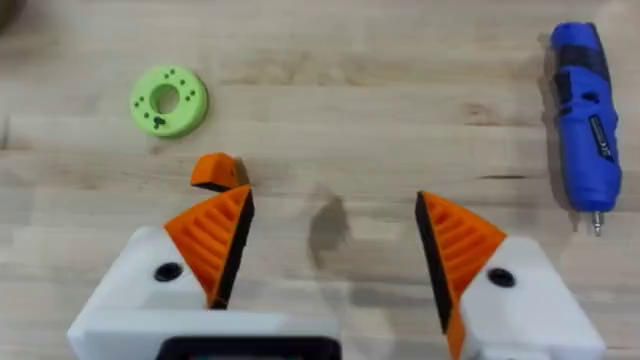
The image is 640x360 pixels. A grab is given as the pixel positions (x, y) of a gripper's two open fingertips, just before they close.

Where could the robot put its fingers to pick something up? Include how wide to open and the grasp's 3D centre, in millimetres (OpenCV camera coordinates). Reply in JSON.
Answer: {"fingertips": [[173, 97], [185, 148]], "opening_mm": 65, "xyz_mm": [-172, -62, 437]}

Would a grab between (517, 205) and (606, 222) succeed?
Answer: No

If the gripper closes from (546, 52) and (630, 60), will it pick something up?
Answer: No

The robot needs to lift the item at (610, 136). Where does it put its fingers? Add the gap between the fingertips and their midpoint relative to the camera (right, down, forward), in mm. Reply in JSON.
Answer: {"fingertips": [[537, 114], [622, 129]], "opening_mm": 87, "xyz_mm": [274, -57, 393]}

